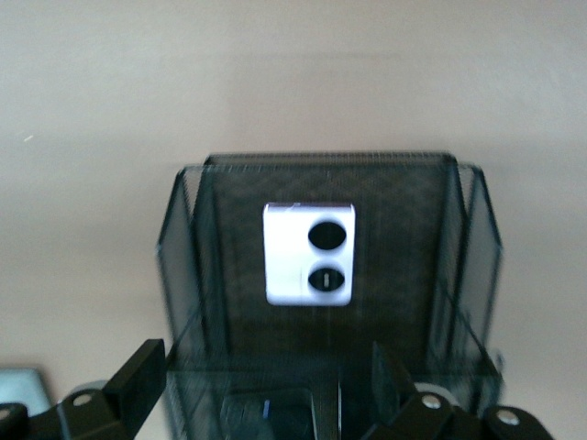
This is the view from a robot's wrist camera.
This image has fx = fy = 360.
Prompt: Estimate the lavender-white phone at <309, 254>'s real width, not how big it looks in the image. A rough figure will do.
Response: roughly 0.10 m

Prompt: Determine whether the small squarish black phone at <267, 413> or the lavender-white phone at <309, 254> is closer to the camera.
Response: It's the small squarish black phone.

